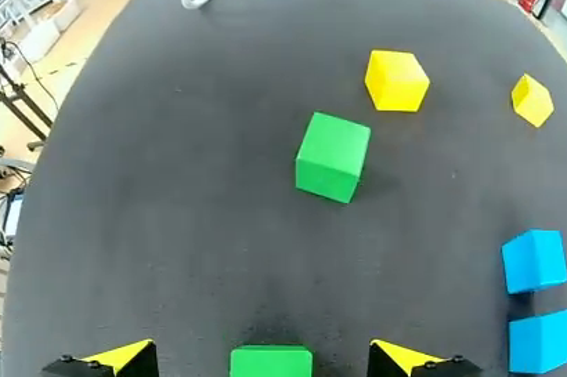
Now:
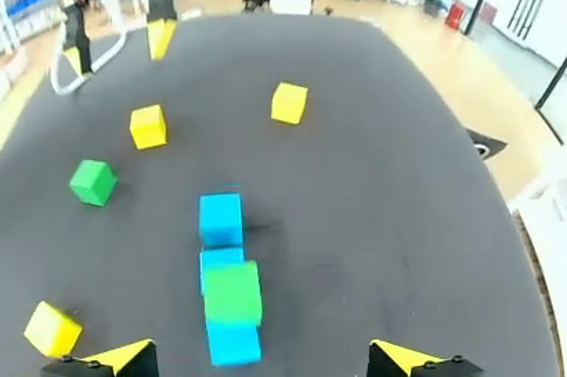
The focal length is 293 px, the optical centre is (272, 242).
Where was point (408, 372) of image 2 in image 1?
on the gripper
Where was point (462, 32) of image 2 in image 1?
[535, 16]
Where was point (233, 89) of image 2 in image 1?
[461, 54]
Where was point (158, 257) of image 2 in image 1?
[459, 309]
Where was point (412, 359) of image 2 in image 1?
on the gripper
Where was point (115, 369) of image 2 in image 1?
on the gripper
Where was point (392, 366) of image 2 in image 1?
on the gripper
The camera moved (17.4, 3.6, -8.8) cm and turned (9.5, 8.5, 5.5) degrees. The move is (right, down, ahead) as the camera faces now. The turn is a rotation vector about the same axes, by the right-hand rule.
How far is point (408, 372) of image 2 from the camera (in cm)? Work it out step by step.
In image 1: it moves with the camera, so can't triangulate
Estimated depth: about 7.3 cm
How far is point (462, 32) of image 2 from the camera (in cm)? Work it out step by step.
In image 1: (535, 16)
Lens distortion: too large to triangulate
Estimated depth: about 260.5 cm
